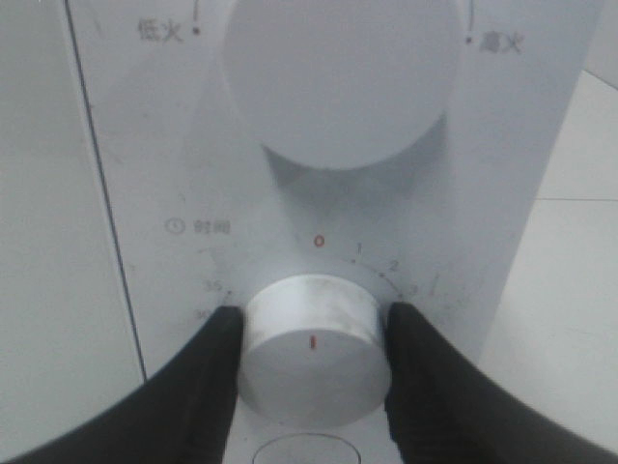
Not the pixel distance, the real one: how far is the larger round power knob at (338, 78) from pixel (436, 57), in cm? Roughly 1.5 cm.
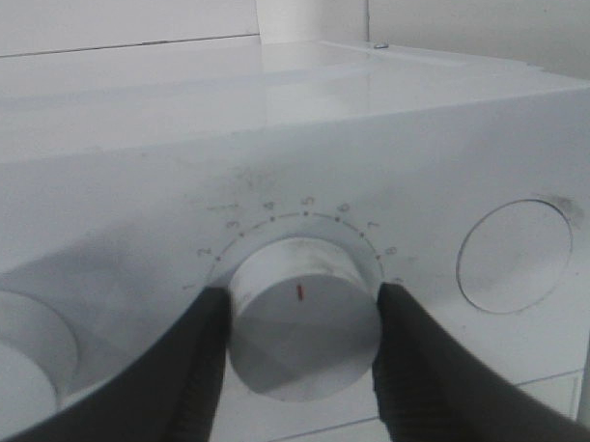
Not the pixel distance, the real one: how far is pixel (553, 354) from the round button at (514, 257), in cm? Roughly 4.1 cm.
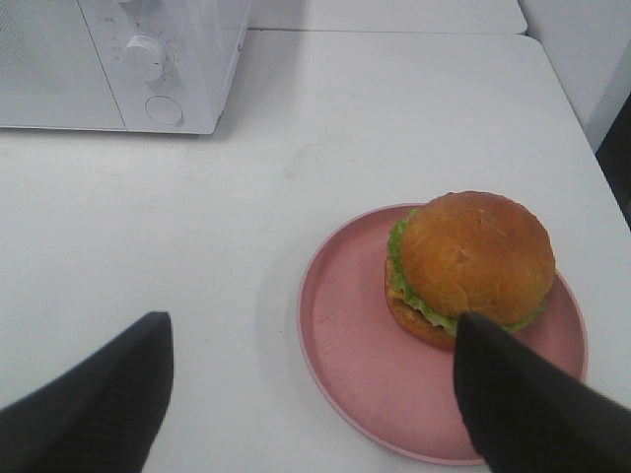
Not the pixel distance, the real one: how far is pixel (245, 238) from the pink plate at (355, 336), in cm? Roughly 13.8 cm.
